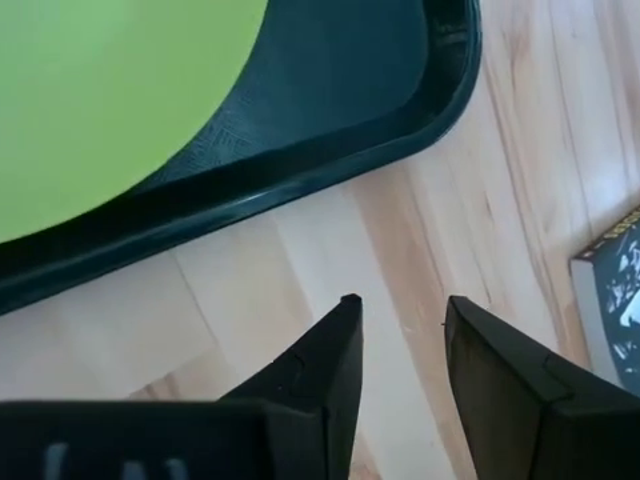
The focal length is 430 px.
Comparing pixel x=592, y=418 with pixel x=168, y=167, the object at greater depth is pixel x=168, y=167.
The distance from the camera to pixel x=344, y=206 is 213 mm.
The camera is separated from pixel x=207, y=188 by 178 mm.
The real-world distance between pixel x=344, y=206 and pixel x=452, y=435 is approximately 157 mm.
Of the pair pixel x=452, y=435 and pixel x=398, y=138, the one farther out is pixel x=452, y=435.
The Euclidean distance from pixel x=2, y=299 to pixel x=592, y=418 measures 159 mm.
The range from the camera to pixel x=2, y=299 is 141 mm.
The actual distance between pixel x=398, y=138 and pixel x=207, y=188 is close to 89 mm.
